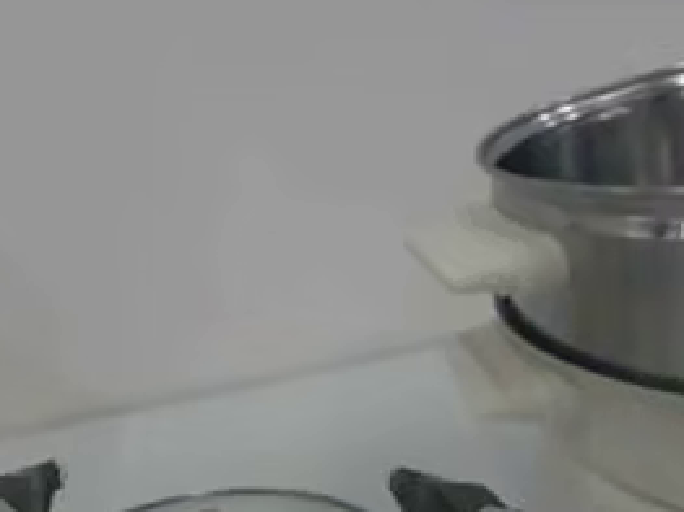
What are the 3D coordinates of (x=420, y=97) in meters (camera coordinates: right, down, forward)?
(0.059, -0.127, 0.708)

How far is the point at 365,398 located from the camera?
2.228 feet

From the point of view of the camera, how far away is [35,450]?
0.70 metres

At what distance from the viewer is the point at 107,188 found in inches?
27.43

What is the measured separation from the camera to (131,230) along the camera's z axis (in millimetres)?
707

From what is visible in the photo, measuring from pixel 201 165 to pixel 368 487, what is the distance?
29.4cm

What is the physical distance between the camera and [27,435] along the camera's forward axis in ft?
2.40

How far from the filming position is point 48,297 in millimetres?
712

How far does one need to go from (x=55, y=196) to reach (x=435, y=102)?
0.32m

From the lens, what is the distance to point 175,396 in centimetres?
74.1

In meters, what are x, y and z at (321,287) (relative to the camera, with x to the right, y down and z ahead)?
(-0.021, 0.027, 0.735)

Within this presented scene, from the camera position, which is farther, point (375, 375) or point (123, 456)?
point (375, 375)

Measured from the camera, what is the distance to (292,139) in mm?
705

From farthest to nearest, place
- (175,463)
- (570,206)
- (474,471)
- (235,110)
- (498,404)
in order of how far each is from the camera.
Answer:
(235,110) → (175,463) → (474,471) → (498,404) → (570,206)

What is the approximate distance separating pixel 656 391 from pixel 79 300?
51.4 cm

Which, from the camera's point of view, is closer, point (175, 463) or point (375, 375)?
point (175, 463)

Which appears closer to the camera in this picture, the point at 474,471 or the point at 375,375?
the point at 474,471

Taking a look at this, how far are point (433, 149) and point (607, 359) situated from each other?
1.281 ft

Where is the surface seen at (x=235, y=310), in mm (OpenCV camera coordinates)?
(-94, 47, 732)

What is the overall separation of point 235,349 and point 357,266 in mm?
127

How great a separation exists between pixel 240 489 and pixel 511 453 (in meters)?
0.18

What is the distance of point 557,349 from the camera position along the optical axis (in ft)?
1.22

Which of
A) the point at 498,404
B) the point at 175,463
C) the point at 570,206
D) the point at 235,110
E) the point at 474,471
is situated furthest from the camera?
the point at 235,110
